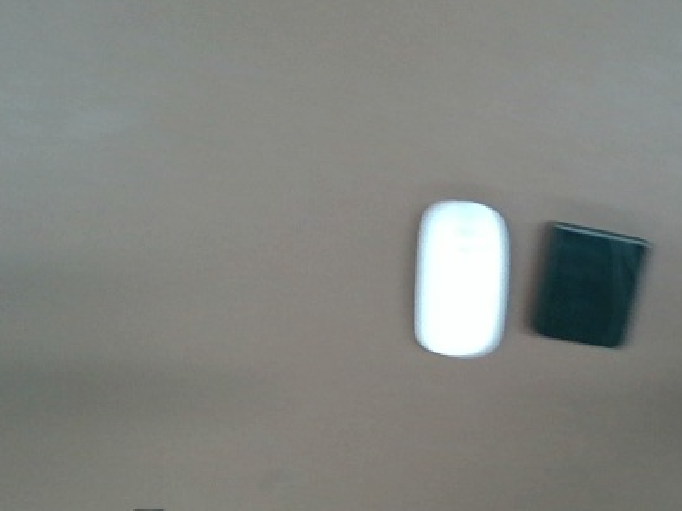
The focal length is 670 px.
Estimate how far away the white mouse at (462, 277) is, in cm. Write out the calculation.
Physical span ~ 11.2 cm
Edge pixels: (462, 201), (462, 355)
Span in pixels = 355 - 201 = 154 px
Depth = focal length * physical span / span in pixels = 670 * 11.2 / 154 = 48.7 cm
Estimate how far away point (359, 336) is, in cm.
50.3
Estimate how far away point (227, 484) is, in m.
0.518
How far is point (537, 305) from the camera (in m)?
0.502
